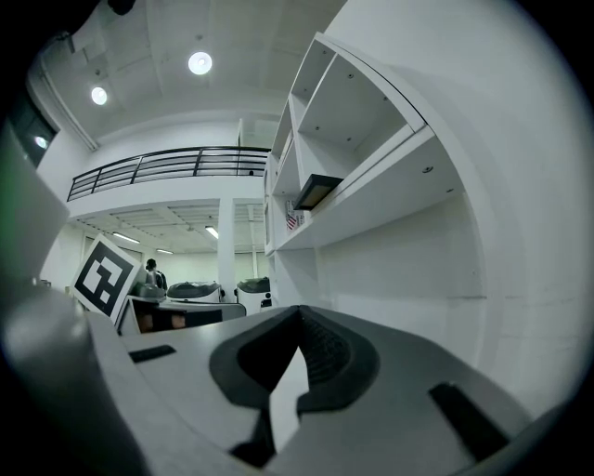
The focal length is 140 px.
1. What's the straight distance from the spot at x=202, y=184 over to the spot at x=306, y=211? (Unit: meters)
2.667 meters
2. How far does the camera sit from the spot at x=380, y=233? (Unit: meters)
0.435 meters
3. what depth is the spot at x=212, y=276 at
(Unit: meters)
4.979 meters
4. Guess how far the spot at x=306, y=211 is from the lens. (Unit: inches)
13.6 inches
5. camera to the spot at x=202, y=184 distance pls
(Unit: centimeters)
215.7 centimeters
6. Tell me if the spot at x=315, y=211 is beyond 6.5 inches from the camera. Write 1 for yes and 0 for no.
1
